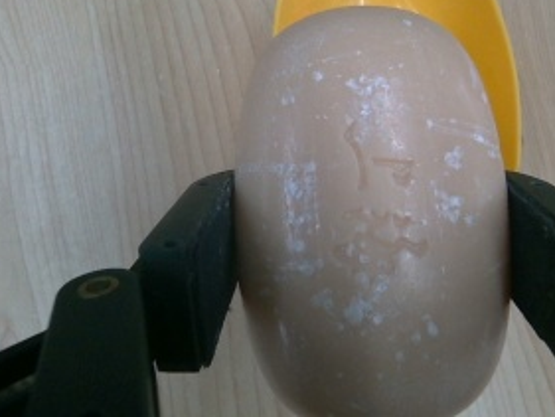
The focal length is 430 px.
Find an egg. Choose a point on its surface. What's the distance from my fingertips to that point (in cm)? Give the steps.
Where the fingertips would meet: at (367, 204), depth ~ 11.2 cm
Egg: at (372, 202), depth ~ 6.9 cm
Ahead = object depth - fingertip depth = 6.9 - 11.2 = -4.3 cm
Right of the fingertips ~ -0.2 cm
Down from the fingertips ~ -0.3 cm
Straight-line distance = sqrt(ahead**2 + right**2 + down**2) = sqrt((-4.3)**2 + (-0.2)**2 + (-0.3)**2) = 4.3 cm
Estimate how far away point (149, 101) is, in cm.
18.0
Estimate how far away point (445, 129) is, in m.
0.07
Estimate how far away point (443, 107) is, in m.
0.07
